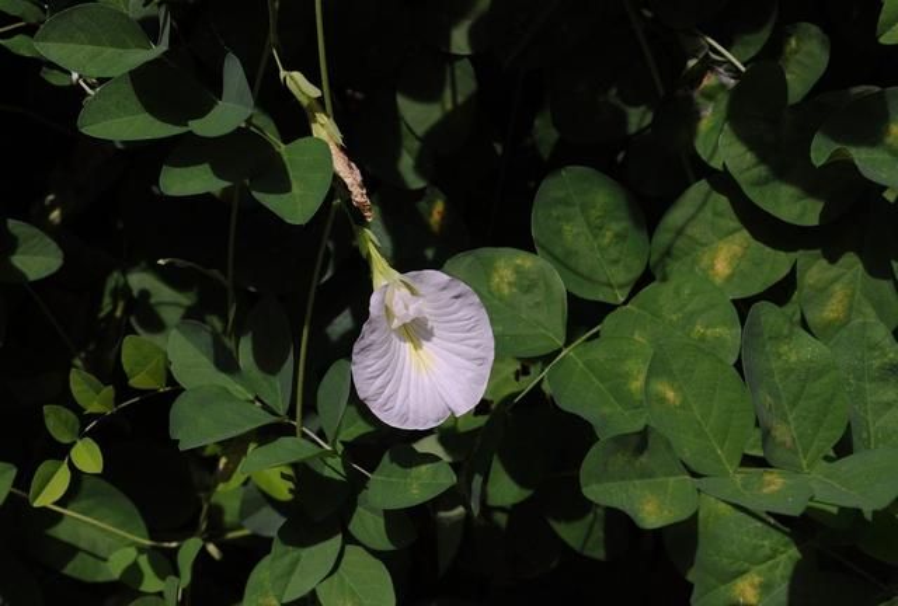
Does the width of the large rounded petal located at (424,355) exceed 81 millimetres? No.
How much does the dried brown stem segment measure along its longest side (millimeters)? 23 millimetres.
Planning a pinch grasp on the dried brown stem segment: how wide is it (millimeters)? 5 millimetres.
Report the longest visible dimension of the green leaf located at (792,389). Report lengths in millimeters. 44 millimetres.
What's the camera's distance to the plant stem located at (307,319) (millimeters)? 497 millimetres.
